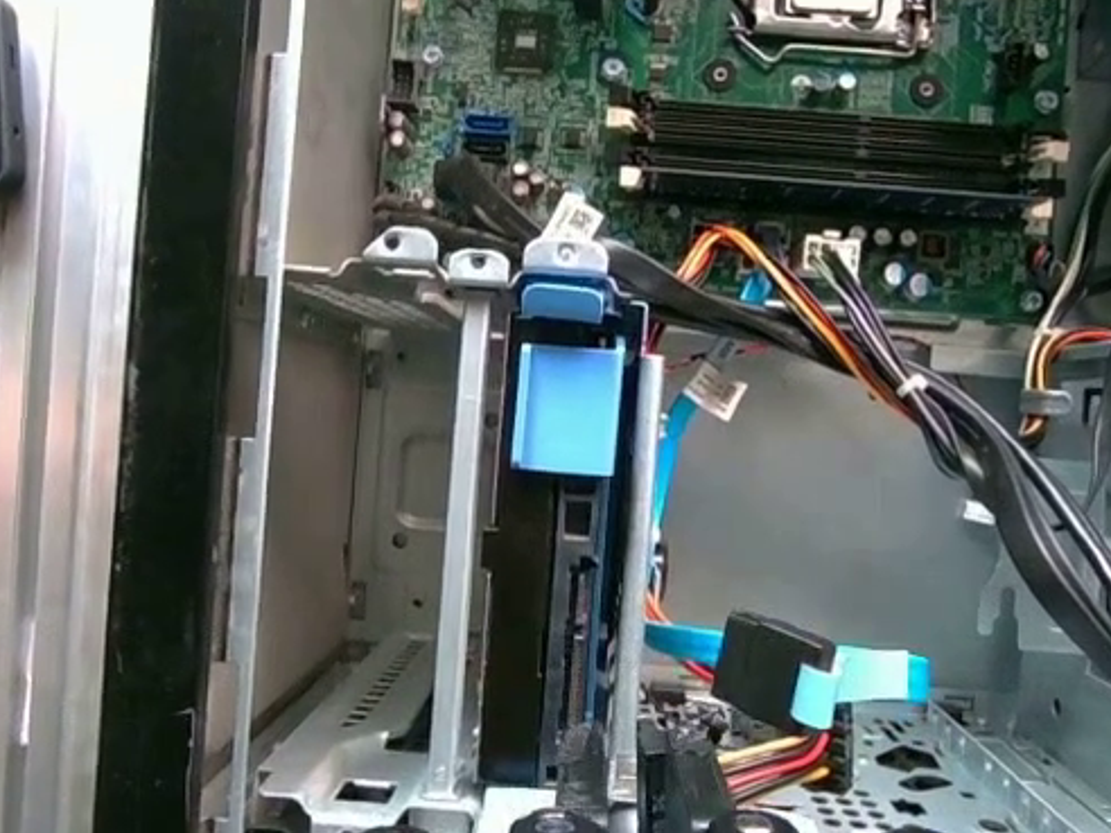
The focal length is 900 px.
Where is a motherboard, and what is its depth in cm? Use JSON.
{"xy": [795, 53], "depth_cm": 32.1}
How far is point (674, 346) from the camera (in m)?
0.28
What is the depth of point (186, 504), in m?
0.17
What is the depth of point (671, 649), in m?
0.23
